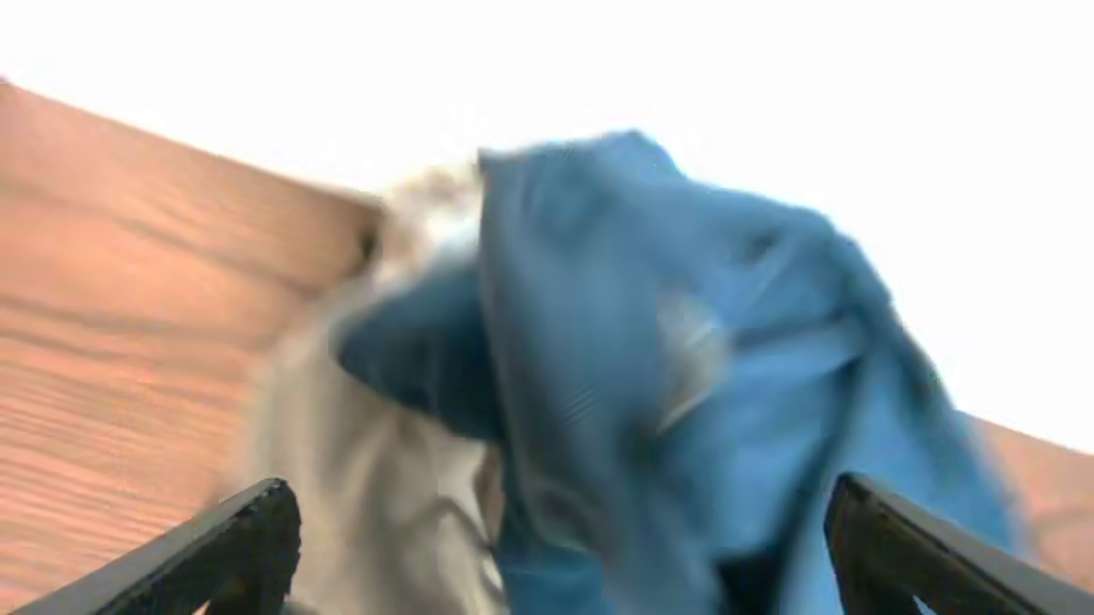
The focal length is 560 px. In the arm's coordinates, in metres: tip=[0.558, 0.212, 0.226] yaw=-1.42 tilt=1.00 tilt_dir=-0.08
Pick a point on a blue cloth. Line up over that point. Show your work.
Blue cloth: pixel (711, 552)
Going straight down, the gripper lands at: (395, 576)
Error right in the picture ≈ 0.062 m
Error up in the picture ≈ -0.002 m
Picture right, in the arm's axes = (cos(yaw), sin(yaw)) = (cos(-1.42), sin(-1.42)) = (0.150, -0.989)
Picture up, in the arm's axes = (-sin(yaw), cos(yaw)) = (0.989, 0.150)
Move = error right × picture right + error up × picture up = 0.062 × (0.150, -0.989) + (-0.002) × (0.989, 0.150) = (0.007, -0.062) m
Target = tip + move = (0.558, 0.212) + (0.007, -0.062) = (0.565, 0.150) m
Distance to move = √(0.007² + (-0.062)²) = 0.062 m
Lined up before moving (within 0.02 m)? 0.062 ≥ 0.02, so no
